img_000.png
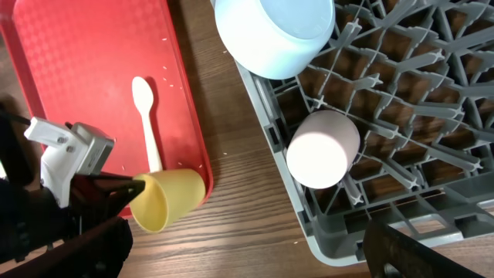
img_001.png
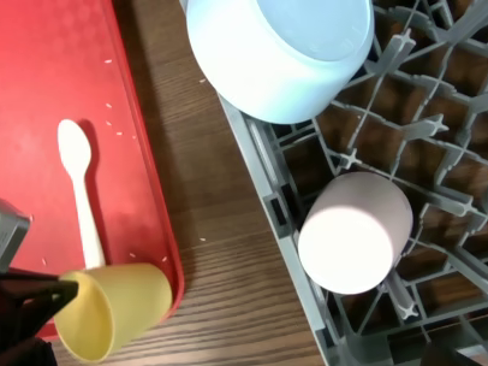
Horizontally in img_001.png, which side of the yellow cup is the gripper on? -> right
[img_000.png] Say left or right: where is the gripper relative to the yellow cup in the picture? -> right
